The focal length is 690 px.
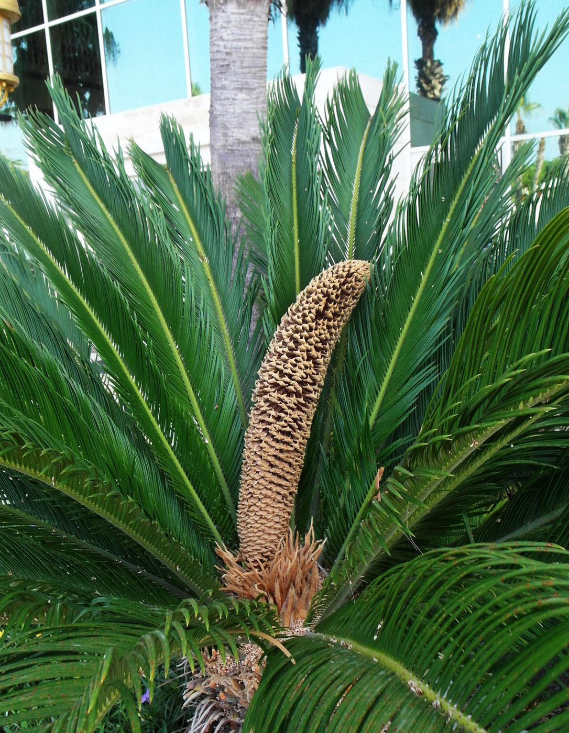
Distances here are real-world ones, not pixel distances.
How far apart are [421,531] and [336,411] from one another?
0.53m

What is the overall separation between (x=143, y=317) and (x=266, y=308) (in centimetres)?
43

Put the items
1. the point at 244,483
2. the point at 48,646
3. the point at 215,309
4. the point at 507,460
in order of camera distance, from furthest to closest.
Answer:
the point at 215,309 → the point at 244,483 → the point at 507,460 → the point at 48,646

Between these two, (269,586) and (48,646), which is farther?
(269,586)

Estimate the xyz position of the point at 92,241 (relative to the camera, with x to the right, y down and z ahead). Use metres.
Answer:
(-0.66, -0.43, 2.39)

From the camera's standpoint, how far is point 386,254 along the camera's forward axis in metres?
2.36

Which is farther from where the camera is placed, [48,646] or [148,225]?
[148,225]

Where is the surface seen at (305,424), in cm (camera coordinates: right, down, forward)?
(6, 17, 206)

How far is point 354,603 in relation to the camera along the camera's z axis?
1.62m

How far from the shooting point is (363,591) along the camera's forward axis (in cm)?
162

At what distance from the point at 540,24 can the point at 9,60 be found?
20.5 feet

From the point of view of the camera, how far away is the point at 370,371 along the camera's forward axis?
224 centimetres

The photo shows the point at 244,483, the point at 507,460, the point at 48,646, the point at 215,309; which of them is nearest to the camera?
the point at 48,646

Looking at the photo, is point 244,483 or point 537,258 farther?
point 244,483

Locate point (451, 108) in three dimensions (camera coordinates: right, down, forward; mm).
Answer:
(525, -814, 2186)

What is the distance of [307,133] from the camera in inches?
100.0

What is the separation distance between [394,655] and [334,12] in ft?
29.5

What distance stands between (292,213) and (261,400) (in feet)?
2.73

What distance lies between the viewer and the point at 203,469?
220 centimetres

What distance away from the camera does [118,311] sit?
2.17 meters

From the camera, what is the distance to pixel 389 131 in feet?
8.16

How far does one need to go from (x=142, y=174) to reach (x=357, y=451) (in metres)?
1.45

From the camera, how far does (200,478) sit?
7.22ft
